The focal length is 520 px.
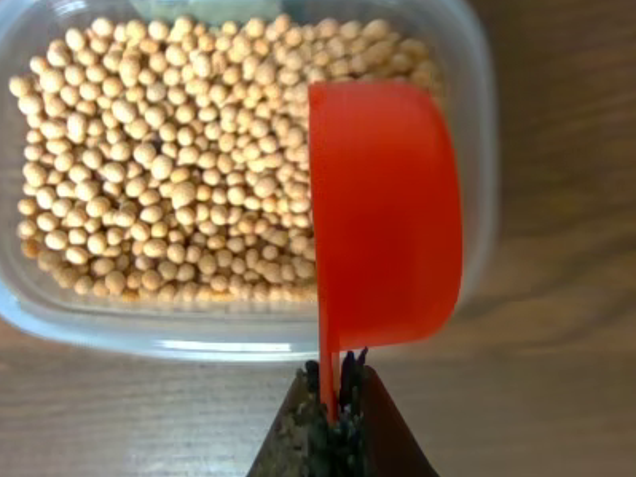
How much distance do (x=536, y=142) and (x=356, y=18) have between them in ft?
0.322

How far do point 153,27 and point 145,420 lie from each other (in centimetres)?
15.8

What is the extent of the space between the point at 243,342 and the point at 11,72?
112 mm

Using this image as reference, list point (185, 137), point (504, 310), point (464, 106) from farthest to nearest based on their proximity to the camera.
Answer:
point (504, 310), point (185, 137), point (464, 106)

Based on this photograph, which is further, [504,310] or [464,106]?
[504,310]

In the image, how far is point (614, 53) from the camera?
21.4 cm

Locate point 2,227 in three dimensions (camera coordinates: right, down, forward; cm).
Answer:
(-9.8, -0.3, 16.1)

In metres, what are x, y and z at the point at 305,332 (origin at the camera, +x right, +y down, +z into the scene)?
(-0.004, 0.027, 0.150)

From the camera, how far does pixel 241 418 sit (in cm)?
22.0

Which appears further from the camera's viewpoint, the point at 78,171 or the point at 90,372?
the point at 90,372

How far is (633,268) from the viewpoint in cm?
21.1

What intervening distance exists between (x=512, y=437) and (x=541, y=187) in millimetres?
104

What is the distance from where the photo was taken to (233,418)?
220 millimetres

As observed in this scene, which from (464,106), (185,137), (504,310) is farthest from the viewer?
(504,310)

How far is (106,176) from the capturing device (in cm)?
17.1

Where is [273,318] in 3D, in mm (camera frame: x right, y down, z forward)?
(-14, 24, 160)

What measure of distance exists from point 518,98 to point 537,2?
43 mm

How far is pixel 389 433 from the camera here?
72mm

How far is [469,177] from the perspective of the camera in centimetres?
15.2

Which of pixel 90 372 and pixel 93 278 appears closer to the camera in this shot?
pixel 93 278

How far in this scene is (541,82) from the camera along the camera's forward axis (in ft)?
0.708

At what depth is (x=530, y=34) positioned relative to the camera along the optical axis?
0.217 meters

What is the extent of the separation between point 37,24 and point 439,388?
0.197 metres
